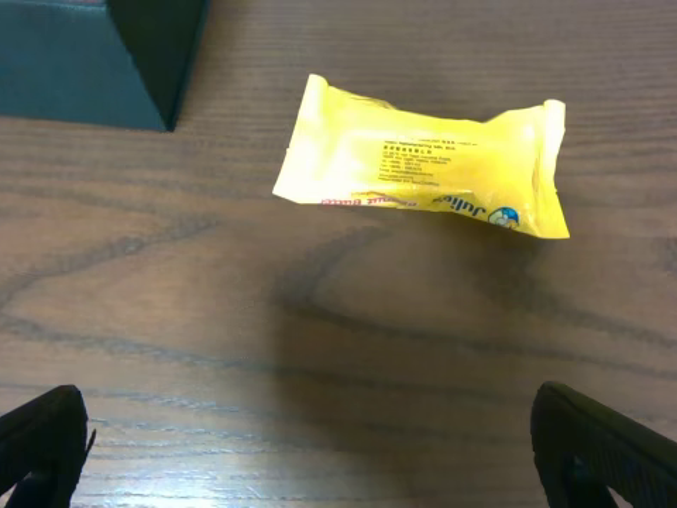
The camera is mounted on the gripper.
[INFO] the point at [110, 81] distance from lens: 7.5 inches
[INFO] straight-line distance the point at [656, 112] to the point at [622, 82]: 0.9 inches
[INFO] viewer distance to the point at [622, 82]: 9.9 inches
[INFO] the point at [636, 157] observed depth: 9.4 inches
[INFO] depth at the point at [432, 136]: 8.0 inches
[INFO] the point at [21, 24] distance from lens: 6.3 inches
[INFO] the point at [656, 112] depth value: 9.7 inches
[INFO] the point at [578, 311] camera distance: 8.3 inches
